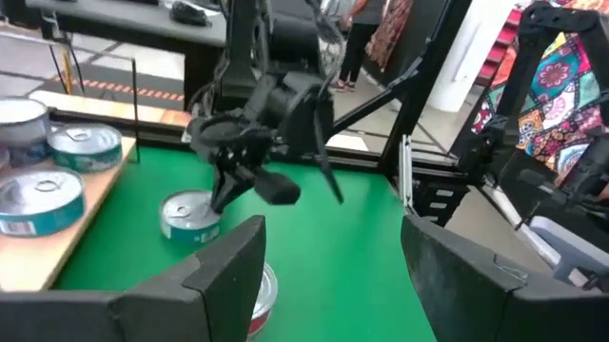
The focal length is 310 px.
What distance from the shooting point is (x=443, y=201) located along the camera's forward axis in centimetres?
75.7

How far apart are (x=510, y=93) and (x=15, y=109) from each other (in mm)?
858

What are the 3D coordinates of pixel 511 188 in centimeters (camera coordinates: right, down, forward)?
(158.9, 11.5, 237.8)

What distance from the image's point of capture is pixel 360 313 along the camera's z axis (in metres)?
0.388

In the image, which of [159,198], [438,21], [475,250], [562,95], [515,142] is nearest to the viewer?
[475,250]

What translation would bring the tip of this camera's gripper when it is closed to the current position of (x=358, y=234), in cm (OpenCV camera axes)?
(7.5, 8.2, 40.5)

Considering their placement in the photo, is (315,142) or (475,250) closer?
(475,250)

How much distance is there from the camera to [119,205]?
0.442 meters

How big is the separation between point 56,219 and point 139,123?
1.129ft

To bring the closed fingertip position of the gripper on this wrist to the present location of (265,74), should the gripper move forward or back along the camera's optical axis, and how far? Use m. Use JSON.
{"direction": "forward", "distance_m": 0.238}

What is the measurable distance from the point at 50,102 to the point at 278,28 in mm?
564

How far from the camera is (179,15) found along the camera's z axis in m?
0.862

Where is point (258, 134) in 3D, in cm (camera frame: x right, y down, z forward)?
(-5.8, -4.7, 36.5)

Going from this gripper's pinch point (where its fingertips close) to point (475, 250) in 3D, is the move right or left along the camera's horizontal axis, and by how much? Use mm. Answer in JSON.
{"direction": "right", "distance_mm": 32}

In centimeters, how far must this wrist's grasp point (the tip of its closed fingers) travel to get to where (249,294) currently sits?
3.9

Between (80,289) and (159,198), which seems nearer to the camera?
(80,289)

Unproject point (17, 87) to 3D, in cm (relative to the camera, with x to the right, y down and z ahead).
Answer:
(-212.8, -63.3, 224.4)

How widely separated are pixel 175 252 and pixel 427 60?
1.737 feet

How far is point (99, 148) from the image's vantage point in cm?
41.9

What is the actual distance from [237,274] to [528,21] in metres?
0.734

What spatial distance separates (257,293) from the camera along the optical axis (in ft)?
0.306

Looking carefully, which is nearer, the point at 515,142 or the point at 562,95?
the point at 515,142

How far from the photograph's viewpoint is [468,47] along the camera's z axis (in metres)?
3.542

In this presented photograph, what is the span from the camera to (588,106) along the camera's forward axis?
6.021 feet

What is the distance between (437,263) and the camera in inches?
3.22

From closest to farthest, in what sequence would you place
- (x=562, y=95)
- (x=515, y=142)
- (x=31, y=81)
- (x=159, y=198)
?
1. (x=159, y=198)
2. (x=515, y=142)
3. (x=562, y=95)
4. (x=31, y=81)

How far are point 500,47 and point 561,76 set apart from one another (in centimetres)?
192.4
